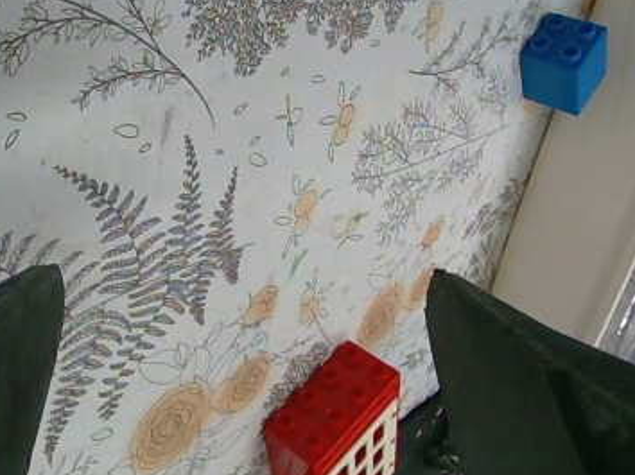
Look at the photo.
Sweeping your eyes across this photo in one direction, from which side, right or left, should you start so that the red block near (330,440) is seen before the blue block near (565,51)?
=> left
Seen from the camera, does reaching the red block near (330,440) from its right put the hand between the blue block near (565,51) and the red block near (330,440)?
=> yes
